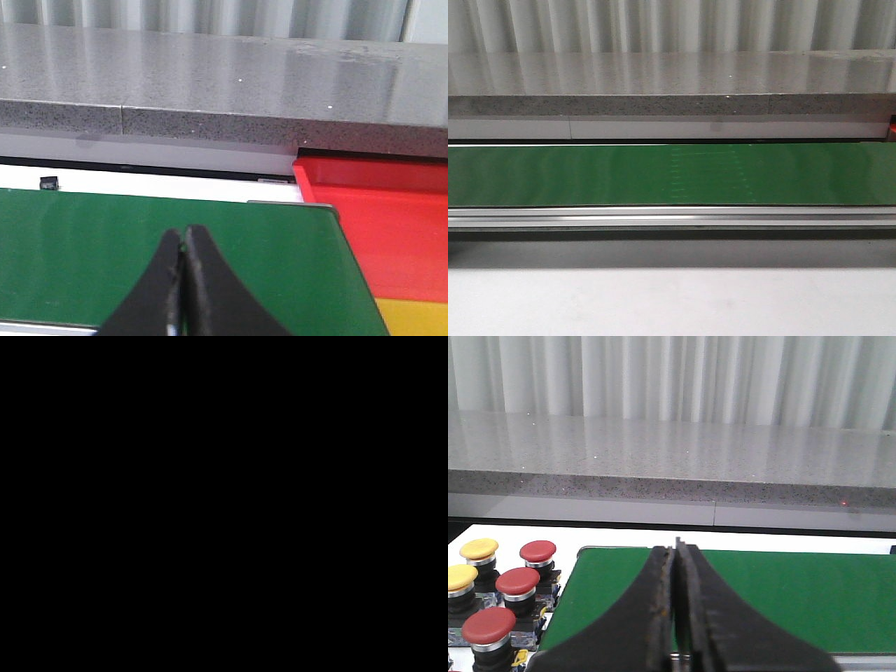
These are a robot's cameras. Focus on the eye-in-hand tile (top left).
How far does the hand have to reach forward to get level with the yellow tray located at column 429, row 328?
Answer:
About 16.6 cm, forward only.
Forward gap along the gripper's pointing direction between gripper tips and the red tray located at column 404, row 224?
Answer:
32.7 cm in the pointing direction.
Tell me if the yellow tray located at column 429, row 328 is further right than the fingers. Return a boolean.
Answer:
True
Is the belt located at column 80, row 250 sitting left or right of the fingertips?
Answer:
Left, no doubt.
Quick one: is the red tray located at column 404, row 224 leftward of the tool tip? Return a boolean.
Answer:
False
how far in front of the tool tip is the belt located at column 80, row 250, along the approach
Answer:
17.1 cm ahead.
